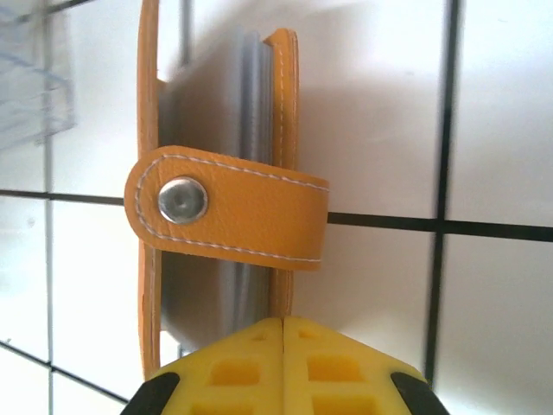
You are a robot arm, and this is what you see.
Query: the depth at the card holder seen at (216, 173), in centimeters? Just the number.
Result: 6.7
Query: the depth at the metal press stud seen at (181, 201), in centimeters? Just the number.
Result: 6.6
Query: the depth at the stitched strap seen at (259, 216), in centimeters? Just the number.
Result: 7.1
Query: the depth at pixel (204, 34), in centimeters? Just the number.
Result: 13.6
Query: the depth at the credit cards seen at (248, 104), in centimeters? Just the number.
Result: 8.4
Query: the depth at pixel (63, 237), in centimeters? Just the number.
Result: 18.6
Query: Which is closer: pixel (511, 311), pixel (269, 245)?
Result: pixel (269, 245)
Query: Quick one: depth of pixel (420, 118), in centimeters? Just the number.
Result: 10.1
